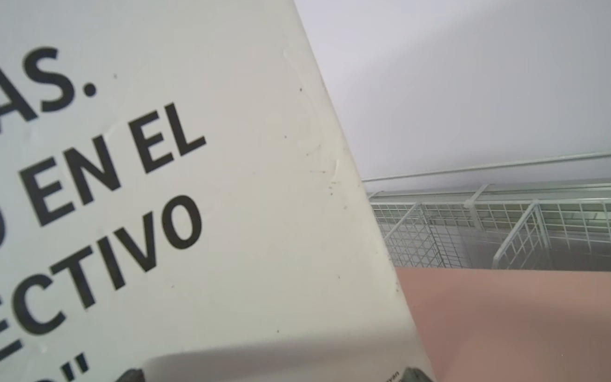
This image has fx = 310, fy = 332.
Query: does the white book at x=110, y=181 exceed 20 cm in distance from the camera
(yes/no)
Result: No
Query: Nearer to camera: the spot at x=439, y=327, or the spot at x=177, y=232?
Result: The spot at x=177, y=232
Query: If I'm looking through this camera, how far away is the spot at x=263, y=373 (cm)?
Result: 11.1 cm
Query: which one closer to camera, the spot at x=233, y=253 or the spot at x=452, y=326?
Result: The spot at x=233, y=253
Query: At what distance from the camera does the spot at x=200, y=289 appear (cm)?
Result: 10.2 cm
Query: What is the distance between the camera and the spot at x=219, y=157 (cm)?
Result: 10.6 cm
